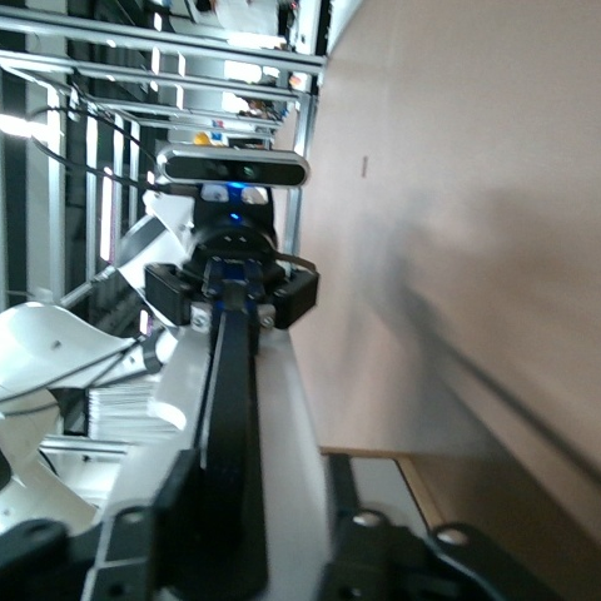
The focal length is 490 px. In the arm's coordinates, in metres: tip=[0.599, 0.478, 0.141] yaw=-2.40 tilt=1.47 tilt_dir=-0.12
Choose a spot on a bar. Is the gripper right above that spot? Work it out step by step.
Bar: at (226, 427)
Spot straight below the gripper: (275, 479)
Error right in the picture ≈ 0.020 m (measured parallel to the ground, though from here the point appears left of the landing spot)
Error up in the picture ≈ 0.007 m
Picture right, in the arm's axes = (cos(yaw), sin(yaw)) = (cos(-2.40), sin(-2.40)) = (-0.737, -0.675)
Picture up, in the arm's axes = (-sin(yaw), cos(yaw)) = (0.675, -0.737)
Move = error right × picture right + error up × picture up = 0.020 × (-0.737, -0.675) + 0.007 × (0.675, -0.737) = (-0.010, -0.019) m
Target = tip + move = (0.599, 0.478) + (-0.010, -0.019) = (0.589, 0.459) m
Length of the move = √((-0.010)² + (-0.019)²) = 0.021 m
Lined up (within 0.02 m)? 0.021 ≥ 0.02, so no
